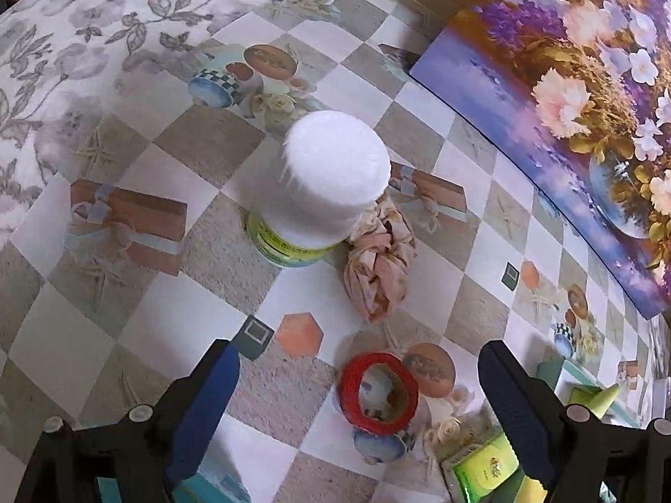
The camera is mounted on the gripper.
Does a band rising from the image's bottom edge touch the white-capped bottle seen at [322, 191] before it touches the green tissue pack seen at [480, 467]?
no
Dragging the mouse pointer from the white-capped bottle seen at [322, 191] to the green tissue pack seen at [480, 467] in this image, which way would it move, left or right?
right
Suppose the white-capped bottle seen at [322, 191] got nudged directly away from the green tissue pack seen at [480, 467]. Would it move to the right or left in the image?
left
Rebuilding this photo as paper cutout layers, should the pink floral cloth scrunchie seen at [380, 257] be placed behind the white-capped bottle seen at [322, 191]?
yes
